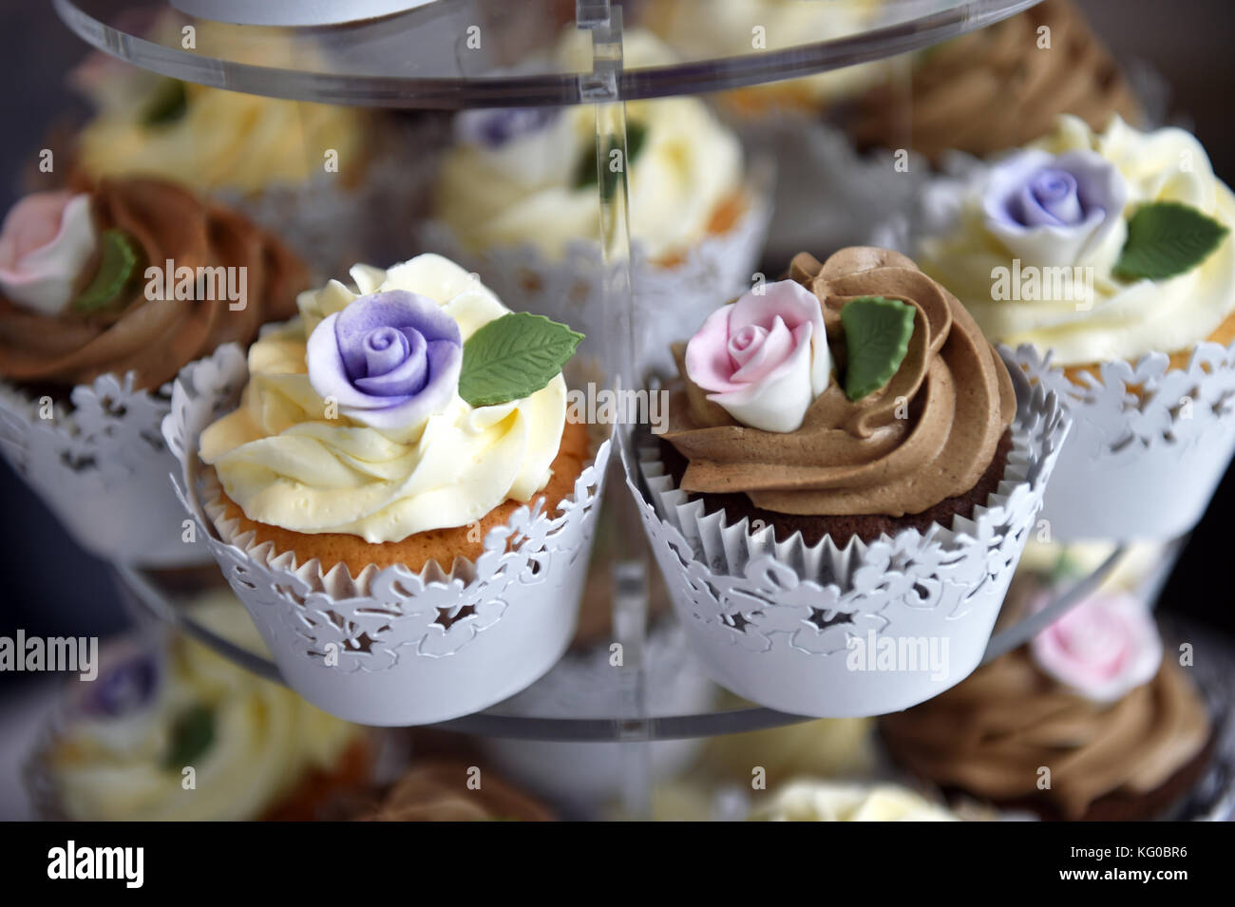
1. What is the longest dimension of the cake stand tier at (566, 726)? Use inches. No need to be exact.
8 in
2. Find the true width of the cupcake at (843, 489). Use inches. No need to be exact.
3 in
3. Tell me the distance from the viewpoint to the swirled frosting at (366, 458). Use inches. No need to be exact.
12 in
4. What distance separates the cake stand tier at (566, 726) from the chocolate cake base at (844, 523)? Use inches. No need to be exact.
3 in
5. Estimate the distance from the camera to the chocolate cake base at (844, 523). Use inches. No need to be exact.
12 in
